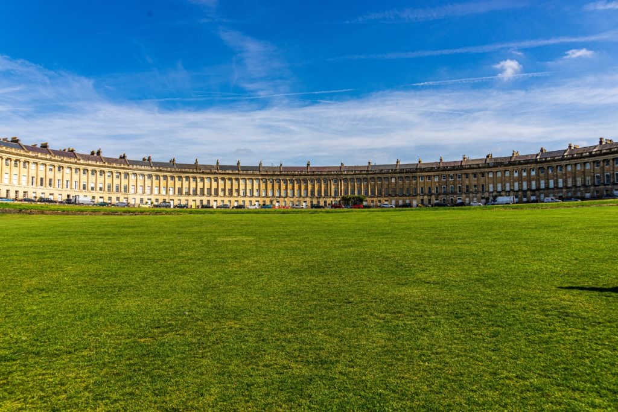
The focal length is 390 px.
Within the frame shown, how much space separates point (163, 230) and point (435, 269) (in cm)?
1556

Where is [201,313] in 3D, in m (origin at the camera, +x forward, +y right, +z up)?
(7.41, -2.04, -2.05)

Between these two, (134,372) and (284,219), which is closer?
(134,372)

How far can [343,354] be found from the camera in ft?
19.0

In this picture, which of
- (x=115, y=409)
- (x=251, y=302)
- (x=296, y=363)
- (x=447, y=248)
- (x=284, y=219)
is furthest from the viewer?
(x=284, y=219)

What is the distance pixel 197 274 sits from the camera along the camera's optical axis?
10242mm

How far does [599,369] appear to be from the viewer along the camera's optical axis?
16.7 ft

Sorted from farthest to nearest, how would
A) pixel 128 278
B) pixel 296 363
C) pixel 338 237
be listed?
pixel 338 237 → pixel 128 278 → pixel 296 363

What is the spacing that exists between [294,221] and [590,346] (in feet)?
72.6

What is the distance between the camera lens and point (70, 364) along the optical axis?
5.59 metres

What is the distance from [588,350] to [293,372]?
4189 millimetres

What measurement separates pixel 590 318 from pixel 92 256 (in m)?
13.1

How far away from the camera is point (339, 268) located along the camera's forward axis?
10641mm

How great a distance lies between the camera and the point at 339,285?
356 inches

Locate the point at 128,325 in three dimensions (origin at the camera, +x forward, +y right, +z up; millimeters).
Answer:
(6930, -3199, -2115)

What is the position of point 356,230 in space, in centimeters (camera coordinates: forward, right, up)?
(1988, 240, -126)

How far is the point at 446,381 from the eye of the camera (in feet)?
16.6

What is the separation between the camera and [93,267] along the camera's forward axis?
10898mm

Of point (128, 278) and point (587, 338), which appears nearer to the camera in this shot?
point (587, 338)

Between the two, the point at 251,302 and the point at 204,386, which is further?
the point at 251,302

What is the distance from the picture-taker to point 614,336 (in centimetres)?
589

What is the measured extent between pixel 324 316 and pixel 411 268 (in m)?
4.00

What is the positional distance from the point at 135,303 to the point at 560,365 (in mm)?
7410
